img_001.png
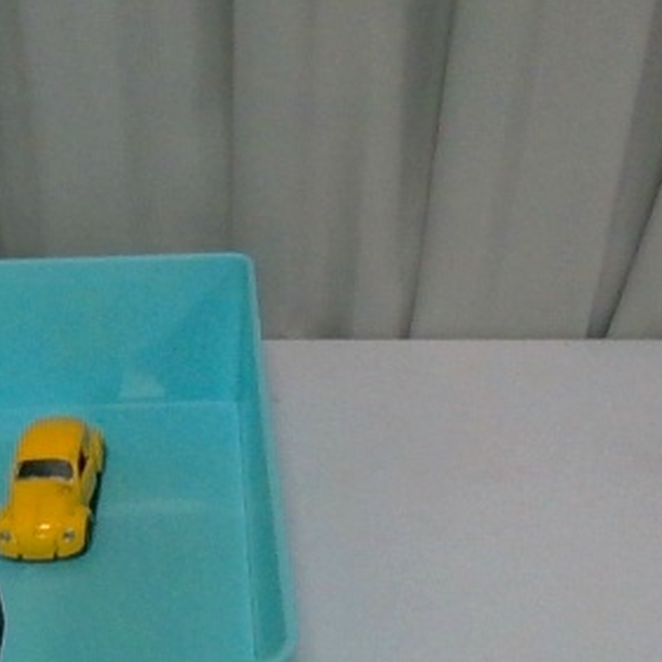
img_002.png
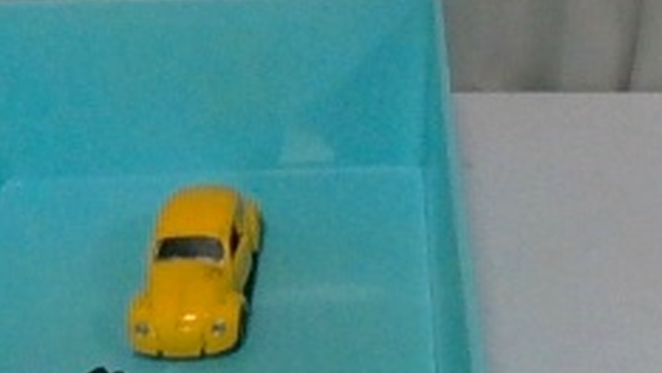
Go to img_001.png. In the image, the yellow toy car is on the left.
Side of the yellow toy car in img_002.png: left.
